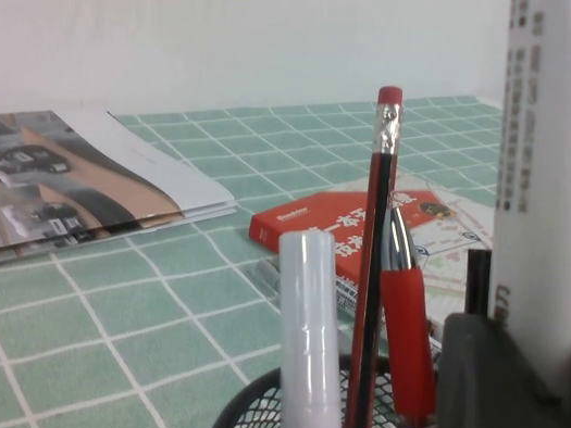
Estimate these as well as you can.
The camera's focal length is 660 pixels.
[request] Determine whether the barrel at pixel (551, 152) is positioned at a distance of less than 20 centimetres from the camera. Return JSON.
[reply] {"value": true}
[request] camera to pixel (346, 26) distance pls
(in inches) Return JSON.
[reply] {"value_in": 27.1}
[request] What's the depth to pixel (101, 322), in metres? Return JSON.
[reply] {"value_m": 0.311}
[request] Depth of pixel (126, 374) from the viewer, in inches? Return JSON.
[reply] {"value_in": 11.1}
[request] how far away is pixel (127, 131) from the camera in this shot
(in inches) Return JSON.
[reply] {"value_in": 21.5}
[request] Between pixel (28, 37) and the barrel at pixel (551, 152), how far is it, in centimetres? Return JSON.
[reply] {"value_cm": 49.7}
